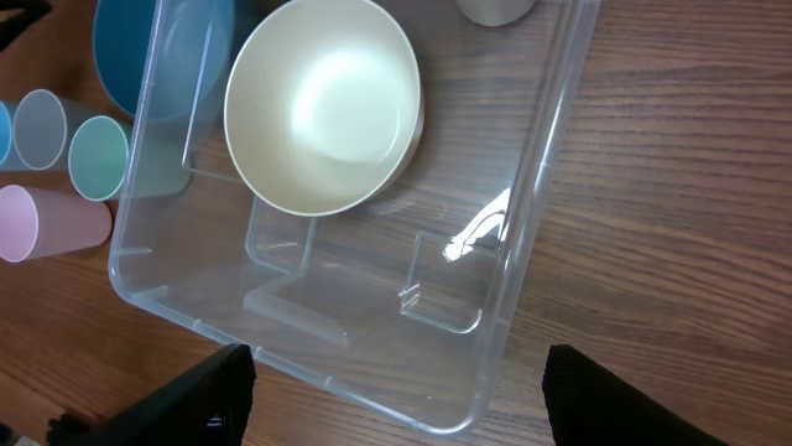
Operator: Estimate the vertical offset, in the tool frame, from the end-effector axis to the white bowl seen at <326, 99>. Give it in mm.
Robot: 19 mm up
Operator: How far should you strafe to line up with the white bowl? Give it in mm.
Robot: 64 mm to the left
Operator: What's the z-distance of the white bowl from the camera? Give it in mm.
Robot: 374 mm
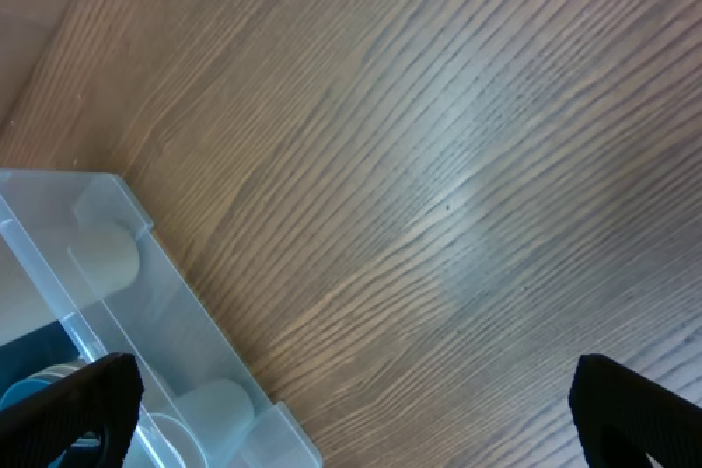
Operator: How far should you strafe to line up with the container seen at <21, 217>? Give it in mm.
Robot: 230 mm to the left
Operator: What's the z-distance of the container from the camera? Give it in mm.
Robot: 315 mm
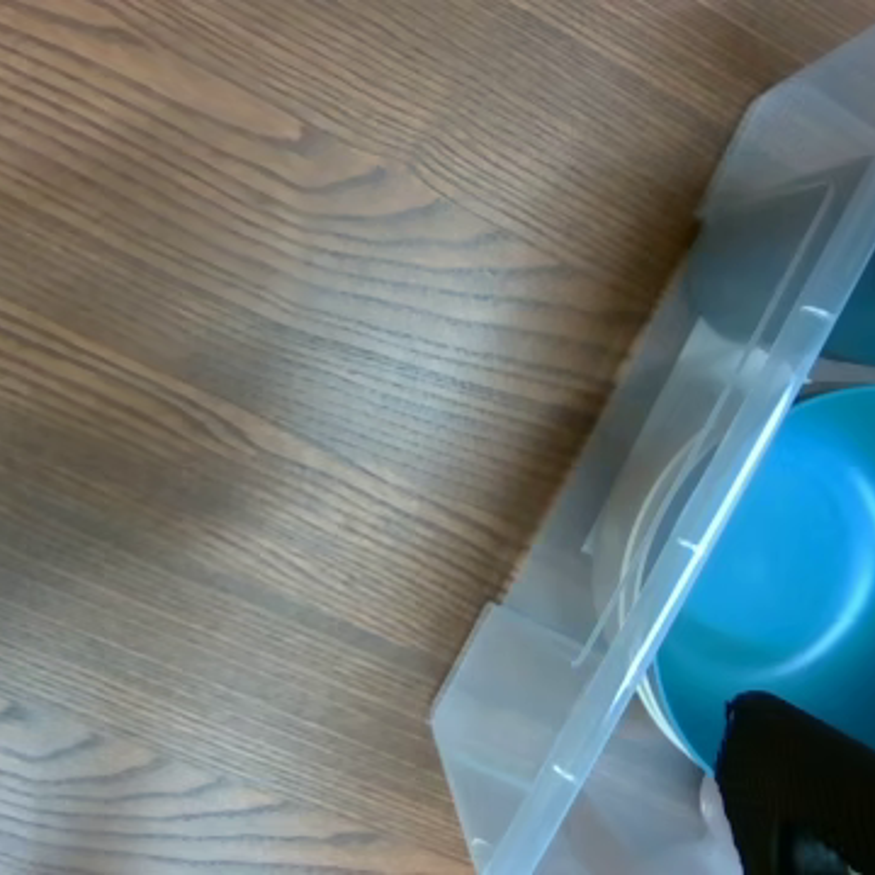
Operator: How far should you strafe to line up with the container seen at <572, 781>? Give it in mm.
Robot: 72 mm to the right
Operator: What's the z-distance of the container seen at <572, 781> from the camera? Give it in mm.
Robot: 241 mm
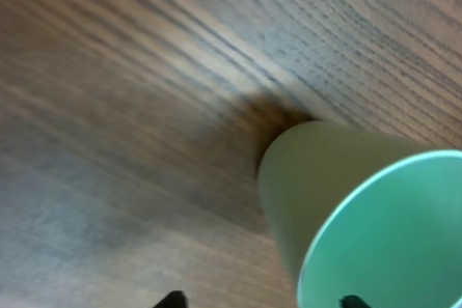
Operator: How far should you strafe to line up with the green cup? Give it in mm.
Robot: 58 mm to the right
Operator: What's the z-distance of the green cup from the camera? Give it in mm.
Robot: 162 mm
